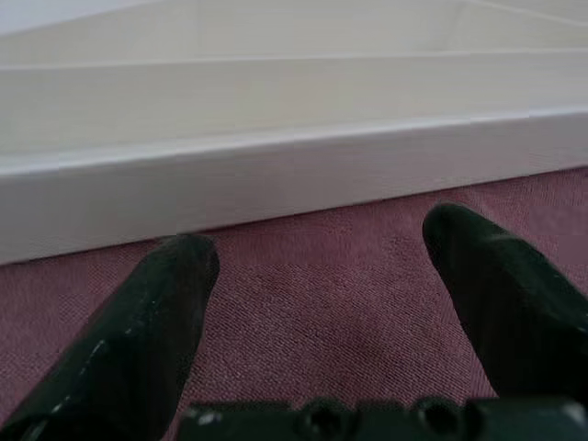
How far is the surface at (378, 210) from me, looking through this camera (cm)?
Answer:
18.5 cm
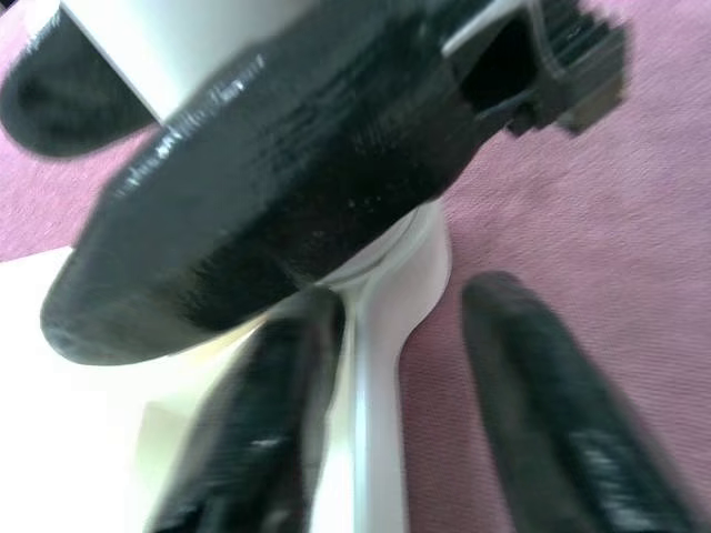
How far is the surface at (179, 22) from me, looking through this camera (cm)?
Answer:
6.5 cm
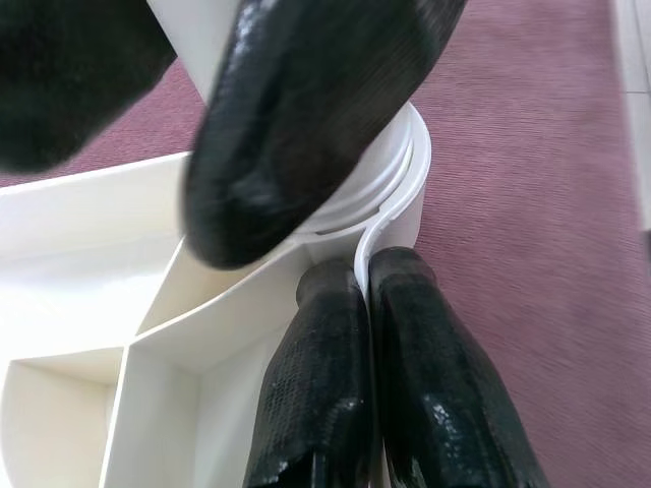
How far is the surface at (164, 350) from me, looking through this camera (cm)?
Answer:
12.5 cm
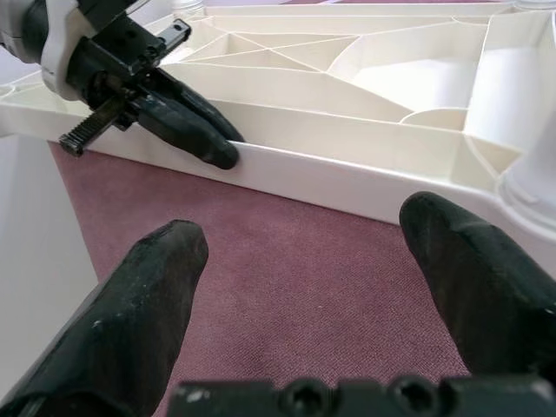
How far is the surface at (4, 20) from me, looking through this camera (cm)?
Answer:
20.2 cm
